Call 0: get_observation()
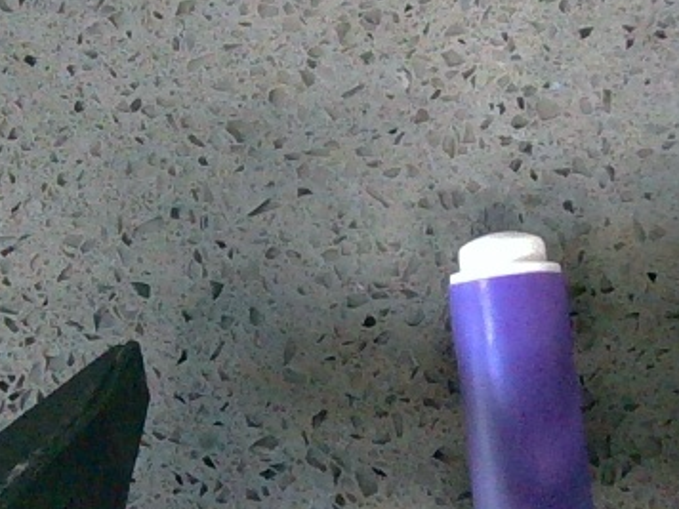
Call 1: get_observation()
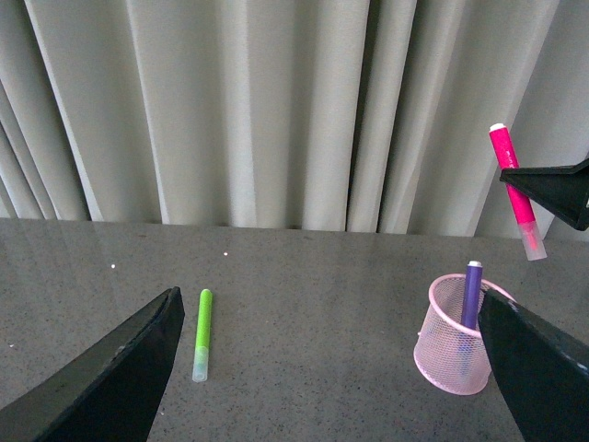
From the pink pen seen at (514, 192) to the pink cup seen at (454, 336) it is 15 centimetres.
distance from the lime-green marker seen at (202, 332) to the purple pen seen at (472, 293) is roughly 30 centimetres
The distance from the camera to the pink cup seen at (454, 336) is 35 centimetres.
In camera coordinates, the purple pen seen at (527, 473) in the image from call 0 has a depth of 9 centimetres.
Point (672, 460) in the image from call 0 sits 10 centimetres from the camera.
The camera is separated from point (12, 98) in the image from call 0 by 12 centimetres.
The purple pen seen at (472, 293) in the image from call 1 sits 38 centimetres from the camera.
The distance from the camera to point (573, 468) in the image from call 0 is 9 centimetres.
